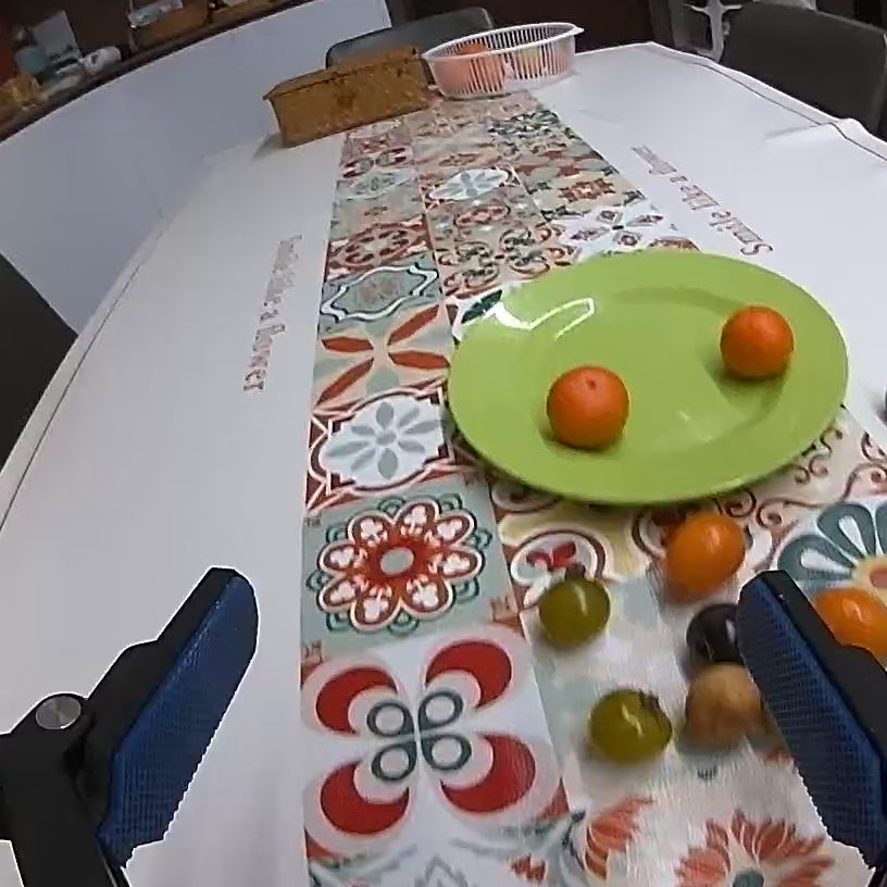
[request] If I poke the orange located at (586, 399) on its right side, will it slide toward the centre of the photo?
[reply] yes
[request] If someone accidentally deleted half the image and the green fruit located at (627, 723) vanished, which half went, left or right?
[reply] right
[request] If the green fruit located at (627, 723) were moved to exactly where the orange located at (586, 399) is, would it look smaller in the photo?
[reply] yes
[request] Advising a photographer using on-camera flash on two matching objects: which risks being underexposed, the orange located at (586, 399) or the green fruit located at (627, 723)?
[reply] the orange
[request] If this photo were cut into a left photo and a right photo, which one, right or left, would the green plate located at (646, 316) mostly fit into?
[reply] right
